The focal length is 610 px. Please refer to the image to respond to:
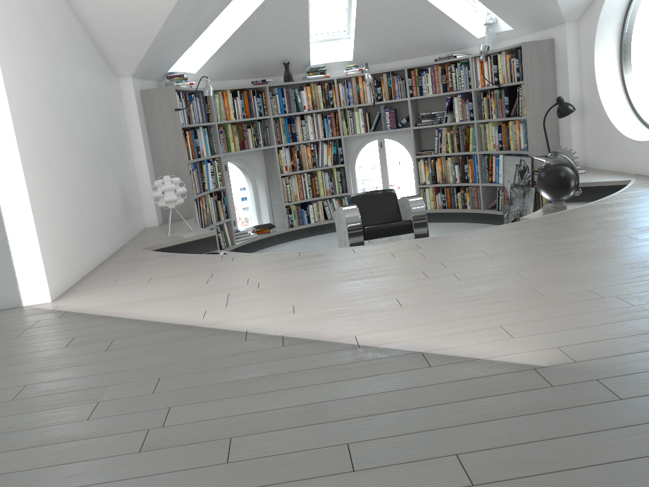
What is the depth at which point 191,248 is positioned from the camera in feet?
17.2

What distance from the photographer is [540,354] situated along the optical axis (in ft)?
6.57

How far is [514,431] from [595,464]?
0.22 metres

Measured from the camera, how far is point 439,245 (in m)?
3.72

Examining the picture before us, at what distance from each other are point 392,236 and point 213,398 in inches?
165

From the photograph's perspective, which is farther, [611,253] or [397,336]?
[611,253]

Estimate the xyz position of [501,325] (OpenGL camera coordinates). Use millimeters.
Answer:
(668, -308, -2303)

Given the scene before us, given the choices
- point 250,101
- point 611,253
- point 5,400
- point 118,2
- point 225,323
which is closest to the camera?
point 5,400

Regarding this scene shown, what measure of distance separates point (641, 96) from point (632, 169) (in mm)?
17350

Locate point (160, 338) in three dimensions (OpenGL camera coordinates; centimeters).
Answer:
(-72, -41, -267)

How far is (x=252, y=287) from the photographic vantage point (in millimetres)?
3313

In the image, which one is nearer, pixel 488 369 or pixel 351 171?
pixel 488 369

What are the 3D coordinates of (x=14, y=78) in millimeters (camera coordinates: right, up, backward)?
(-1776, 944, -3472)

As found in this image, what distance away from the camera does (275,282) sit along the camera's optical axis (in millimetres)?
3351

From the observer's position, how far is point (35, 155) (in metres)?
3.62

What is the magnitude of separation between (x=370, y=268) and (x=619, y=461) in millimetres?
2058

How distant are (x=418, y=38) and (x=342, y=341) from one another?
20.2 feet

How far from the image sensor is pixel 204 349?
246 centimetres

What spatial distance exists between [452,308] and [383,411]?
895 mm

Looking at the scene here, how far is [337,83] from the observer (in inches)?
315

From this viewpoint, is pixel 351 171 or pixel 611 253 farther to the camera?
pixel 351 171

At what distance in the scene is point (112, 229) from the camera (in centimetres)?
499

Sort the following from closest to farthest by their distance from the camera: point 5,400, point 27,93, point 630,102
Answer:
1. point 5,400
2. point 27,93
3. point 630,102
